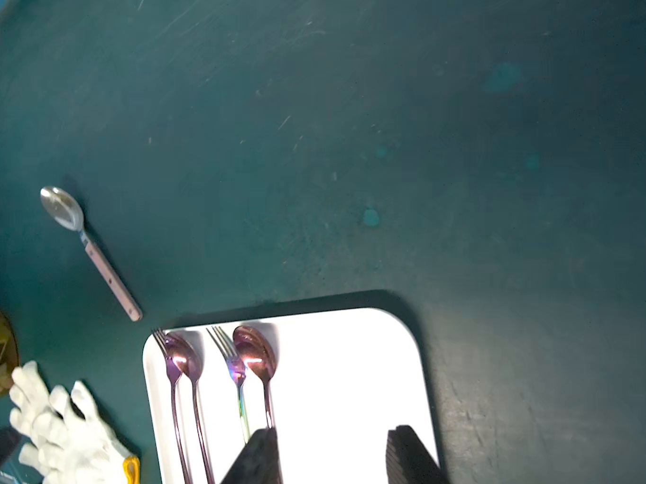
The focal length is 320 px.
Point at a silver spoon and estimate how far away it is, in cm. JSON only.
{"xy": [58, 202], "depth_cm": 40.3}
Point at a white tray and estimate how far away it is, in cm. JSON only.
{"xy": [343, 401], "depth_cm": 26.5}
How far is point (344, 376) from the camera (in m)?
0.263
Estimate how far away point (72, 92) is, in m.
0.413
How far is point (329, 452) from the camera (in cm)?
27.4
